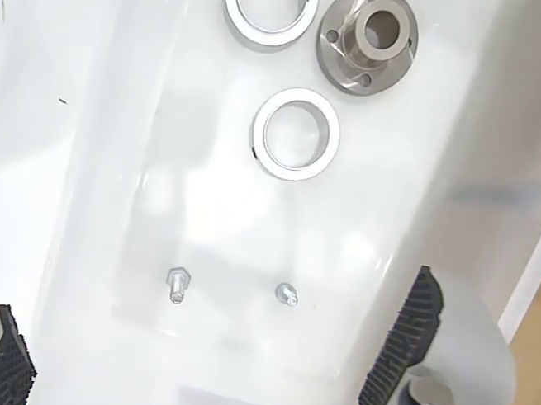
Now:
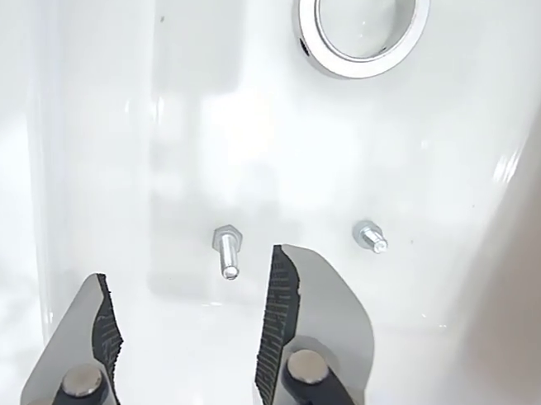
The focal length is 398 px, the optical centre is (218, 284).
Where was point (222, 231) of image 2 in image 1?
[176, 271]
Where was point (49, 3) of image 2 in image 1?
[82, 86]
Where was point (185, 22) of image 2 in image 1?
[175, 120]
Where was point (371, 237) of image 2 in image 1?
[288, 296]
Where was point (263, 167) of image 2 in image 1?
[213, 228]
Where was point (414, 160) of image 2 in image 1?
[322, 244]
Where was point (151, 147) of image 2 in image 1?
[132, 198]
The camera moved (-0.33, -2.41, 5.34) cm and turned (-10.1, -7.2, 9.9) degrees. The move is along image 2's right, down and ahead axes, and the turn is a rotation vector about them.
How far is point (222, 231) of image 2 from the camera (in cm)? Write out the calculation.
In image 1: (176, 271)
Lens distortion: small
Without the rotation = (176, 271) rotated by (10.1, 7.2, -9.9) degrees = (218, 203)
Shift in y = 203 - 231 = -28 px
Pixels from centre = 203 - 284 = -81 px
Depth = (focal length · move down - pixels from centre · move ahead) / shift = (398 · (-2.41) - (-81) · 5.34) / (-28) = (-959.18 - (-432.54)) / (-28) = -526.64 / (-28) = 18.8 cm
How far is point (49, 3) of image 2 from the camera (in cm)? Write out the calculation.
In image 1: (82, 86)
Lens distortion: too large to triangulate
Depth ≈ 15.5 cm
